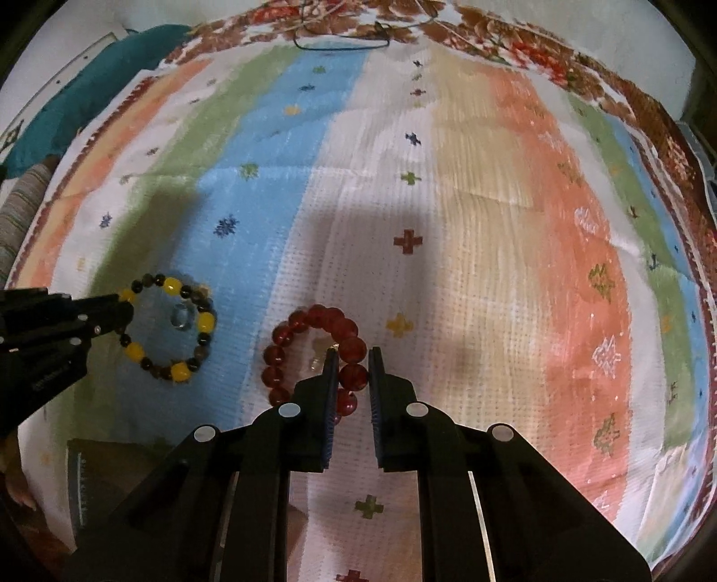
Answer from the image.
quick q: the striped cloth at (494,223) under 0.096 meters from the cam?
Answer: no
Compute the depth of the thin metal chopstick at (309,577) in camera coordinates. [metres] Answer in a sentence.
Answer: There isn't a thin metal chopstick in this view.
